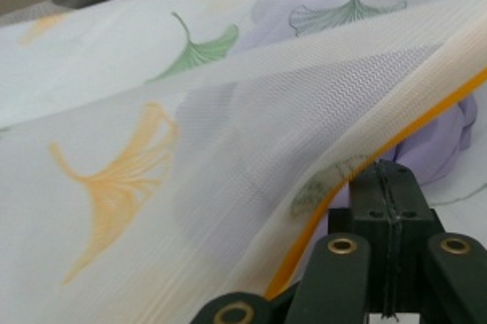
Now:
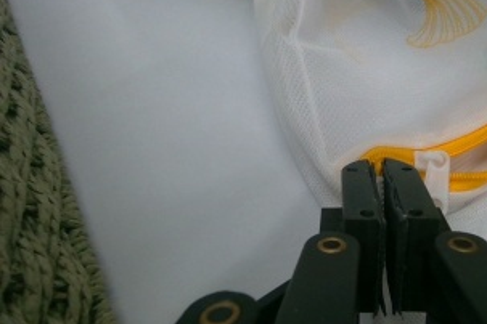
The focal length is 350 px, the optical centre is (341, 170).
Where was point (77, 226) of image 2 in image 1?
out of view
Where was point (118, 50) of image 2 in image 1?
out of view
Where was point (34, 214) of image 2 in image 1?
out of view
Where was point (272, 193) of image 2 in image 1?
out of view
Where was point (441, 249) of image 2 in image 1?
on the gripper
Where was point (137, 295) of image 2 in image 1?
out of view
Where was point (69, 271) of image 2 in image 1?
out of view
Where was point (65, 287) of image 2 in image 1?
out of view
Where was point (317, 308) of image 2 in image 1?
on the gripper
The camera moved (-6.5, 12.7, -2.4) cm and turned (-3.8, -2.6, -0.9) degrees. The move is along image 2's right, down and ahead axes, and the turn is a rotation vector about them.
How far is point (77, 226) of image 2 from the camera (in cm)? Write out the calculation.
Same point in image 1: out of view, so can't triangulate
Depth ≈ 11.3 cm
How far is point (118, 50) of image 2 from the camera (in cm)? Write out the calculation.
Same point in image 1: out of view, so can't triangulate
Depth ≈ 17.8 cm
